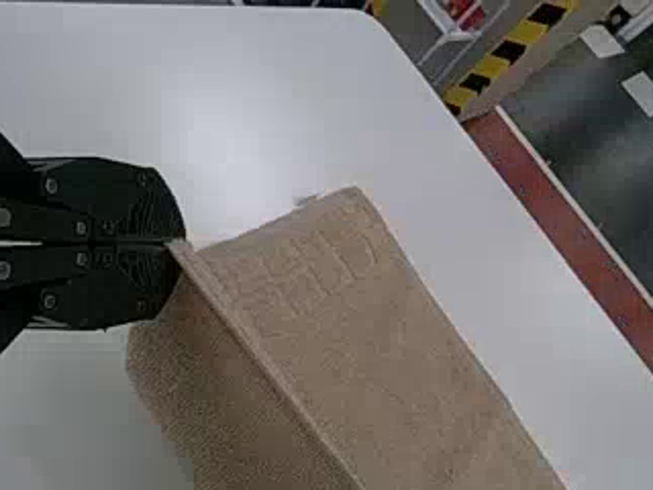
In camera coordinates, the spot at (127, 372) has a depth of 227 mm.
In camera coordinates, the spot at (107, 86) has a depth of 305 mm.
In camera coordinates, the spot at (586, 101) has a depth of 4162 mm.
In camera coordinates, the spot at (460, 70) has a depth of 1991 mm.
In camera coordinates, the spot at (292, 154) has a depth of 370 mm.
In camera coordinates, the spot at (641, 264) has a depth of 2892 mm.
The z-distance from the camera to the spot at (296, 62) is 433 mm.
